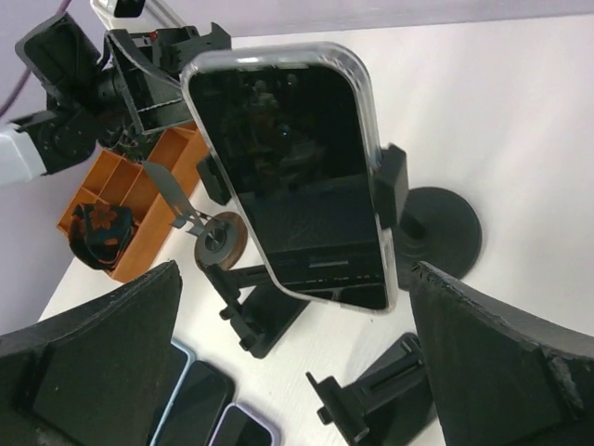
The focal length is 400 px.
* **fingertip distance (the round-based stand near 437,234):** 27.8 centimetres.
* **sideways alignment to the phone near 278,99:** Left: 0.5 centimetres.
